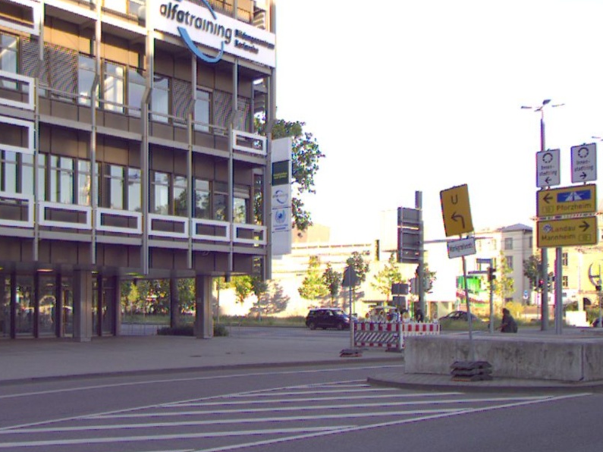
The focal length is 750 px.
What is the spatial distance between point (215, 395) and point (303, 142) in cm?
3871

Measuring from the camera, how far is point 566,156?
20596 millimetres

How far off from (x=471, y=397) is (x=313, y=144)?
38.0 m

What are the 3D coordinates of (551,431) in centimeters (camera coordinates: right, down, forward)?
(273, 222, 882)

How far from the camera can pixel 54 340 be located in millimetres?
28088

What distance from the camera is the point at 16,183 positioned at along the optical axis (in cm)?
2597

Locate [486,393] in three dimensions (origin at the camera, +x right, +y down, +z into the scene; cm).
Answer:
(284, 254, 1226)

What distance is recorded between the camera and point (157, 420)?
8781mm

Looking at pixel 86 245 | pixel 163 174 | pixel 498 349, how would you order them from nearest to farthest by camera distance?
pixel 498 349 < pixel 86 245 < pixel 163 174

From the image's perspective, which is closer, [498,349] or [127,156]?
[498,349]

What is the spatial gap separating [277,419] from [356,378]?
5820 mm

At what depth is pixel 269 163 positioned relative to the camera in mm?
34991

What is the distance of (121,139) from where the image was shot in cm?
3001

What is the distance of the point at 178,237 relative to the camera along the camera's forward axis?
30.9 m

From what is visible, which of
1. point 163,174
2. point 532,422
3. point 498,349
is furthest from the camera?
point 163,174

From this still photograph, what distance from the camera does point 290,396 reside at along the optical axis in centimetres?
1160

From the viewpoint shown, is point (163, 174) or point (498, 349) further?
point (163, 174)

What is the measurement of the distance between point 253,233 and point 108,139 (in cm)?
1037

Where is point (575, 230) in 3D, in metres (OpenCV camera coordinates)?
(6.68, 0.15, 20.30)

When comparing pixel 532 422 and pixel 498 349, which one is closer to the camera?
pixel 532 422

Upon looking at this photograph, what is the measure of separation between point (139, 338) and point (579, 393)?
21428 mm

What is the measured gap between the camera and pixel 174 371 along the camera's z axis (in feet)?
55.2

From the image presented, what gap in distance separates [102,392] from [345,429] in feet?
18.0
